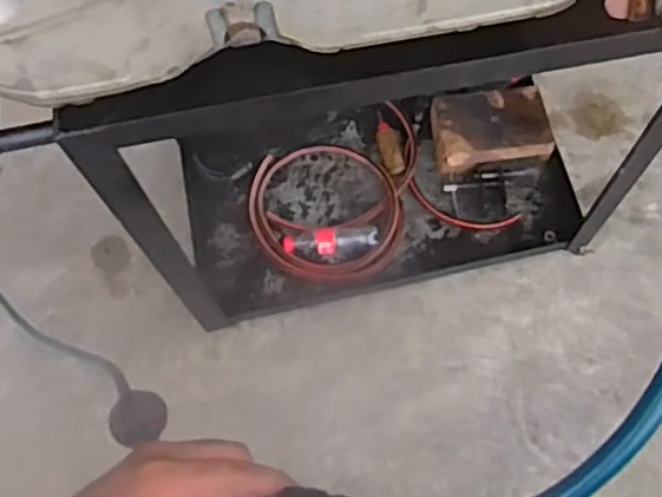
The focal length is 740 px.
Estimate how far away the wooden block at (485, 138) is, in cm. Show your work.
Edges: (432, 141), (549, 120)
Actual span ≈ 25.8 cm
Span in pixels = √((549 − 432)² + (141 − 120)²) = 119 px
Depth = focal length × actual span / span in pixels = 740 × 25.8 / 119 = 160.4 cm
